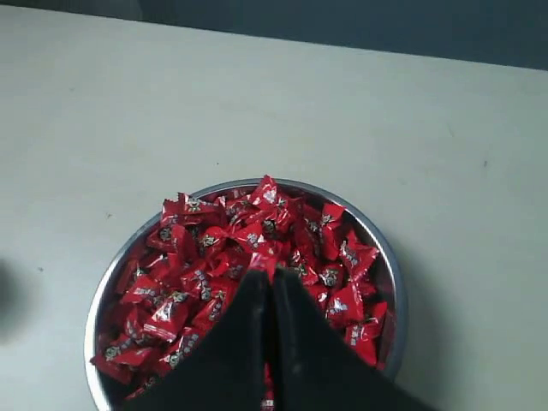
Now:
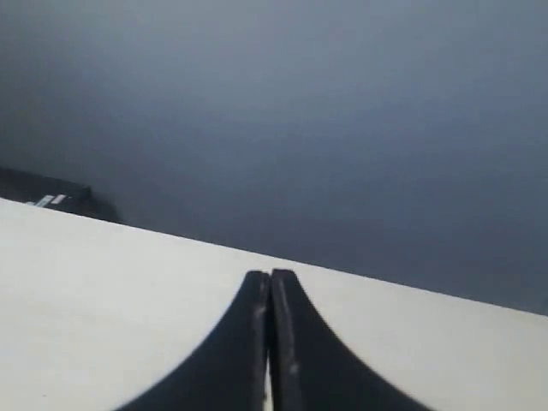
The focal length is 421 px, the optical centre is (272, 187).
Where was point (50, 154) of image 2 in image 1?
out of view
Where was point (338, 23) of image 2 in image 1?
out of view
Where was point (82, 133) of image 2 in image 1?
out of view
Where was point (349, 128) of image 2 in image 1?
out of view
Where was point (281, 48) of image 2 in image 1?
out of view
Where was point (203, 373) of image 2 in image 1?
on the gripper
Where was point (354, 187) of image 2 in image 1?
out of view
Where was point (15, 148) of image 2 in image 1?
out of view
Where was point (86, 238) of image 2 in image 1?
[237, 45]
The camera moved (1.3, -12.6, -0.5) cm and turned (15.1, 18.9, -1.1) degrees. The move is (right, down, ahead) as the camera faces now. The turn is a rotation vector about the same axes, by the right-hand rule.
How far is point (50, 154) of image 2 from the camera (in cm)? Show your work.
Same point in image 1: out of view, so can't triangulate
Depth ≈ 98.3 cm
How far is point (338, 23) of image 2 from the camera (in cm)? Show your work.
Same point in image 1: out of view, so can't triangulate
Depth ≈ 66.7 cm
